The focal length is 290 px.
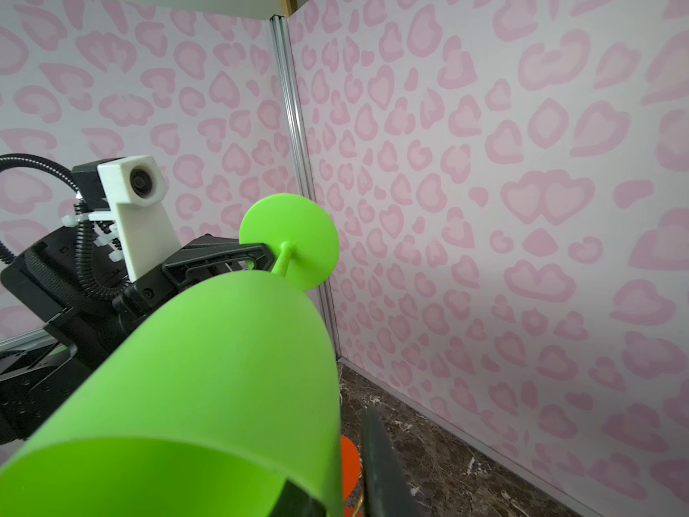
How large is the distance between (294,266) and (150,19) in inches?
28.12

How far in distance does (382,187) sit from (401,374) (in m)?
0.478

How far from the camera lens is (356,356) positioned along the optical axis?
946 mm

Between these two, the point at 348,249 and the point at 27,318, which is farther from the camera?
the point at 348,249

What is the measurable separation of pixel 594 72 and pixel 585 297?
288 millimetres

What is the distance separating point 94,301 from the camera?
247 mm

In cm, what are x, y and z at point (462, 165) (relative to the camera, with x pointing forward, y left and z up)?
(52.5, -21.4, 15.8)

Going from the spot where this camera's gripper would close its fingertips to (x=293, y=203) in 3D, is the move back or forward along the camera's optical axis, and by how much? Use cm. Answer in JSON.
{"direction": "forward", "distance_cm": 10.9}

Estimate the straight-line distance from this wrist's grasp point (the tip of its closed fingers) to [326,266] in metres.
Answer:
0.129

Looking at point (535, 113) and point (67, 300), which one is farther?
point (535, 113)

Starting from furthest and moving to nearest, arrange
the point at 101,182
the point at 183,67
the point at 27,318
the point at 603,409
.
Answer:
the point at 183,67 → the point at 27,318 → the point at 603,409 → the point at 101,182

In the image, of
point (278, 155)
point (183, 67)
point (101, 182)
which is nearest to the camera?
point (101, 182)

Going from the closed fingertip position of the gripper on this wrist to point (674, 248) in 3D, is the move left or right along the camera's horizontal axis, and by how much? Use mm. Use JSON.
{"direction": "right", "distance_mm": 404}

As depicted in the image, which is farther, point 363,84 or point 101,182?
point 363,84

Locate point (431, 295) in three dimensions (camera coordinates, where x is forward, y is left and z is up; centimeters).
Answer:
(65.1, -19.7, -7.9)

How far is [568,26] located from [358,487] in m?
0.771

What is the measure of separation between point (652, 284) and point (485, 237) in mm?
218

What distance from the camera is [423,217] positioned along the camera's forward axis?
61.3cm

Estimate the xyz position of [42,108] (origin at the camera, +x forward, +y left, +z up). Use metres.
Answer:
(0.524, 0.548, 0.255)

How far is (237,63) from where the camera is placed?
2.363 ft

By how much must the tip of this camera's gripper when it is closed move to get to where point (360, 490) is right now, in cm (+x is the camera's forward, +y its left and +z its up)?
(46.7, -3.3, -37.3)

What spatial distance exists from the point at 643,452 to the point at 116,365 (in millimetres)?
663

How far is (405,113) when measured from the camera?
0.581 metres

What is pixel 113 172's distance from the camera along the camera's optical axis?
0.635ft

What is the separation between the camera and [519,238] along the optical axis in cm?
48.5

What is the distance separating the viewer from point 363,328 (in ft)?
2.886

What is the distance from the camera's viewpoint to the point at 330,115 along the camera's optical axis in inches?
28.97
